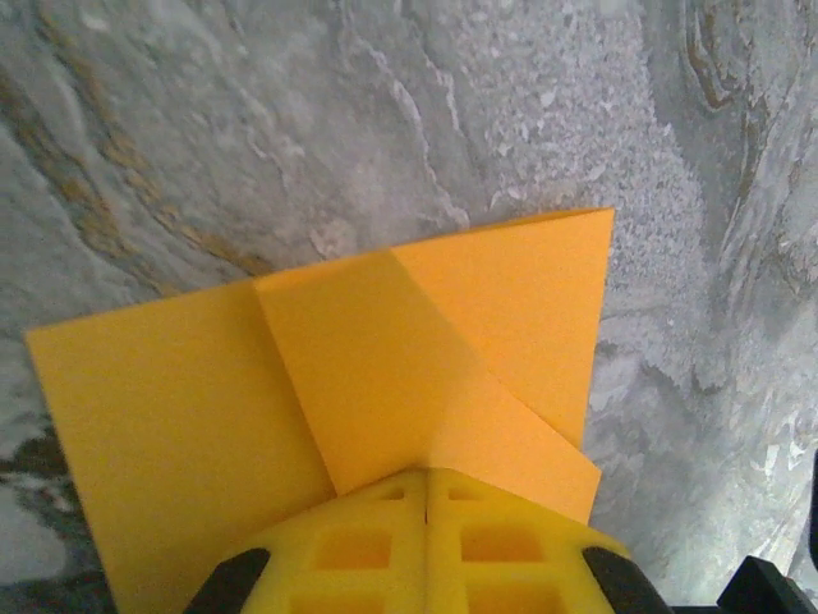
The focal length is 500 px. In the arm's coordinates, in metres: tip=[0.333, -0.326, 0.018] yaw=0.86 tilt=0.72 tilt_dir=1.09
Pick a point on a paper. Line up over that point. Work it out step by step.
Paper: pixel (385, 371)
Spot straight below the gripper: (416, 492)
Error right in the picture ≈ -0.009 m
Error up in the picture ≈ 0.028 m
Picture right, in the arm's axes = (cos(yaw), sin(yaw)) = (cos(0.86), sin(0.86)) = (0.652, 0.758)
Picture up, in the arm's axes = (-sin(yaw), cos(yaw)) = (-0.758, 0.652)
Move = error right · picture right + error up · picture up = -0.009 · (0.652, 0.758) + 0.028 · (-0.758, 0.652) = (-0.027, 0.011) m
Goal = tip + move = (0.333, -0.326) + (-0.027, 0.011) = (0.306, -0.315) m
Distance to move = √((-0.027)² + 0.011²) = 0.029 m
Lined up already (within 0.02 m)? 0.029 ≥ 0.02, so no
